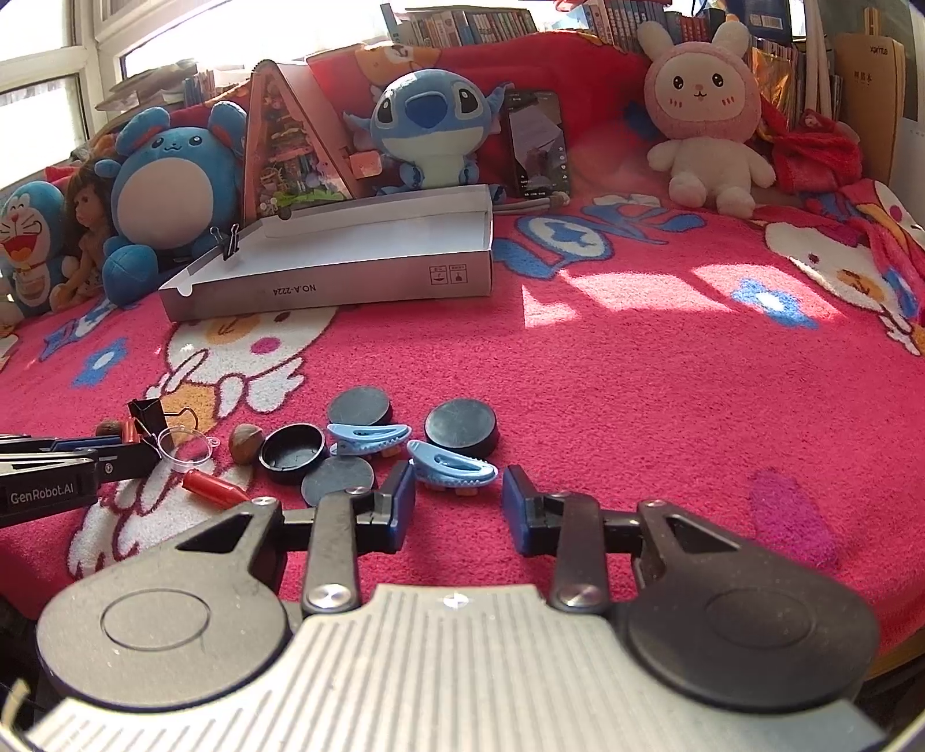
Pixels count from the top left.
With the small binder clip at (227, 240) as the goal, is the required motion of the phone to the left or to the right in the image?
left
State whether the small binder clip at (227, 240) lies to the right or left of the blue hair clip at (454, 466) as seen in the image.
left
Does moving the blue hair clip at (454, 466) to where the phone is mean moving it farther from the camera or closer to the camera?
farther
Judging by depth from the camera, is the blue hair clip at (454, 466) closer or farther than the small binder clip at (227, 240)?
closer
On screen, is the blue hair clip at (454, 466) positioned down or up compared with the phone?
down
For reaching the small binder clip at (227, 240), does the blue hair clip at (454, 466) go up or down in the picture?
up
